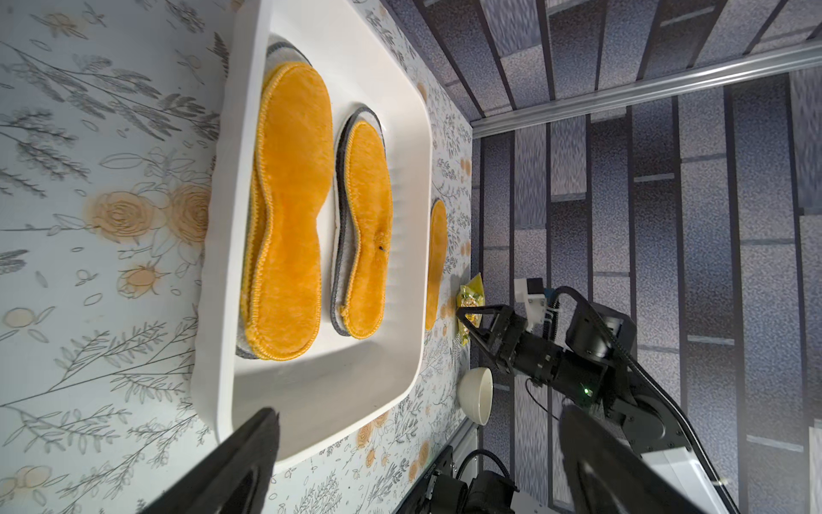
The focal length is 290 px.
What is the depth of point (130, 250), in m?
0.18
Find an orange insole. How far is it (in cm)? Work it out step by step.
Pixel: (292, 175)
Edge pixels: (275, 360), (302, 63)
Apparent size = sqrt((302 - 275)^2 + (360 - 63)^2) = 298 px
Actual size: about 23.5 cm
Depth = focal length * actual size / apparent size = 290 * 23.5 / 298 = 22.9 cm
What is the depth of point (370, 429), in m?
0.39
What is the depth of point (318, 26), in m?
0.26
